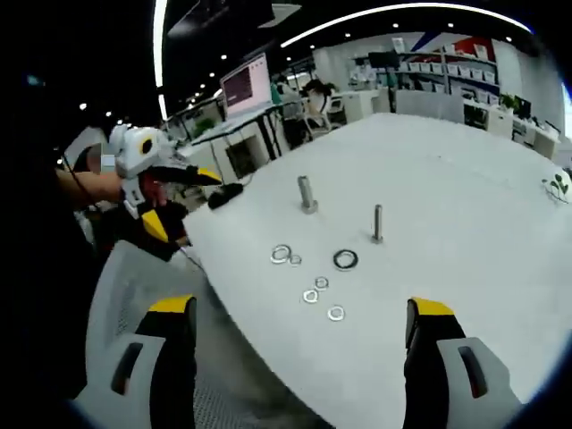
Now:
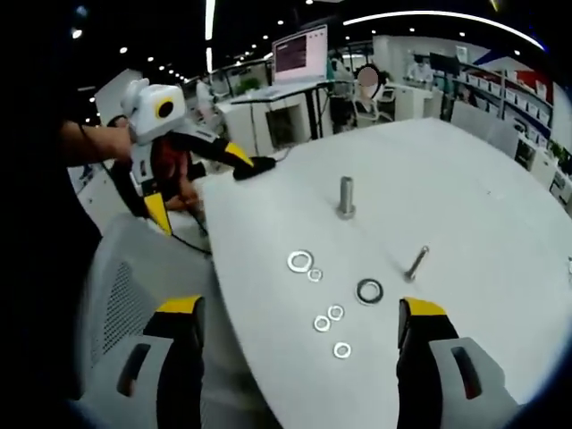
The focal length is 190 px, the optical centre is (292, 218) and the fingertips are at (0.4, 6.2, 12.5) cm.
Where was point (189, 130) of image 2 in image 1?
[165, 163]
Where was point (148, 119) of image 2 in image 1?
[134, 156]
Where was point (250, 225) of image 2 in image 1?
[232, 239]
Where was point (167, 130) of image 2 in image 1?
[148, 165]
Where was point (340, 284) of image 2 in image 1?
[318, 261]
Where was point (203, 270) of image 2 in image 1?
[199, 285]
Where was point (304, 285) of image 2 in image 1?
[287, 270]
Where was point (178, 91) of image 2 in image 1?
[154, 130]
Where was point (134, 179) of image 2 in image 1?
[129, 204]
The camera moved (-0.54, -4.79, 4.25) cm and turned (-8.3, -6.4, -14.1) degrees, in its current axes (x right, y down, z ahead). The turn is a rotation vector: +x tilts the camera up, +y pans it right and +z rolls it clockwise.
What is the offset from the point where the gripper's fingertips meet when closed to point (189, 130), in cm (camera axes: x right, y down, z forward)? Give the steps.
Match in image 1: (165, 163)
Lens distortion: too large to triangulate
Depth ≈ 22.1 cm
Right of the camera ≈ -14.8 cm
Down from the camera ≈ -12.5 cm
From the fingertips = (right, down, depth) - fingertips = (-14.8, -12.5, 22.1) - (0.4, 6.2, 12.5) = (-15.2, -18.7, 9.6) cm
Between the fingers? no
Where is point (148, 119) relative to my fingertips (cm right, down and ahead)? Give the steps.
Match in image 1: (134, 156)
Lens distortion: too large to triangulate
Depth ≈ 15.0 cm
Right of the camera ≈ -16.8 cm
Down from the camera ≈ -11.6 cm
From the fingertips = (right, down, depth) - fingertips = (-16.8, -11.6, 15.0) - (0.4, 6.2, 12.5) = (-17.2, -17.8, 2.5) cm
Between the fingers? no
